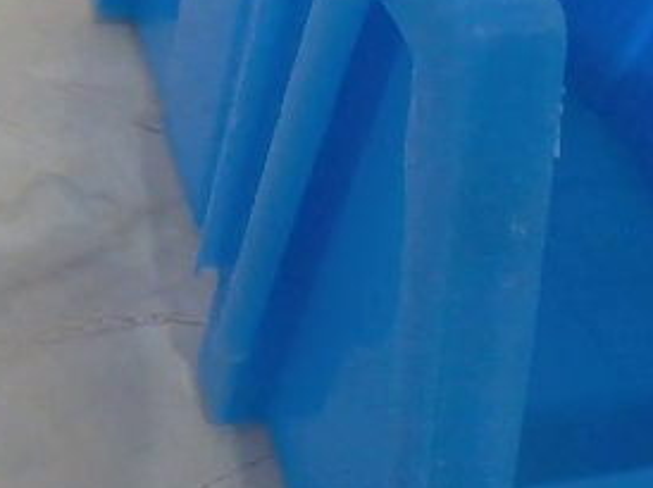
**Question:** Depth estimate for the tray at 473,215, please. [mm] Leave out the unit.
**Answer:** 99

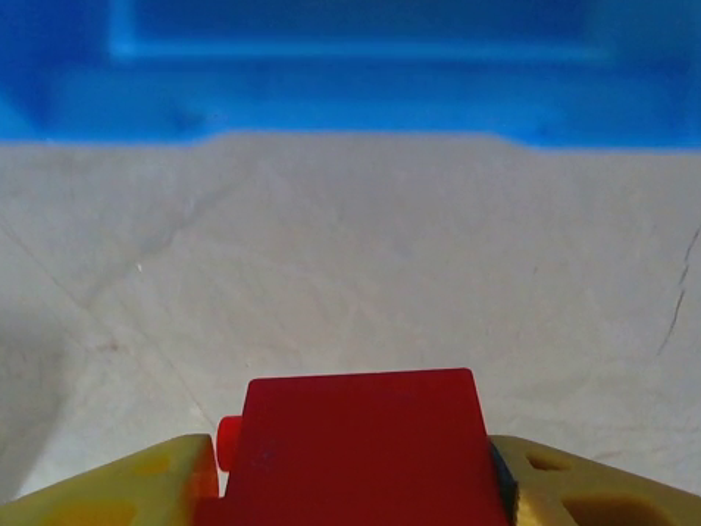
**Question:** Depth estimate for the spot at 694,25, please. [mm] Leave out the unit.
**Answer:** 110

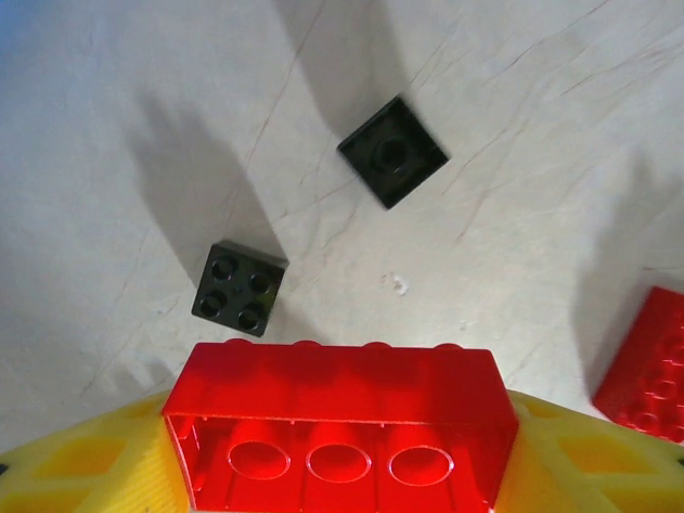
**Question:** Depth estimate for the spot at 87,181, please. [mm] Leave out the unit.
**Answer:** 185

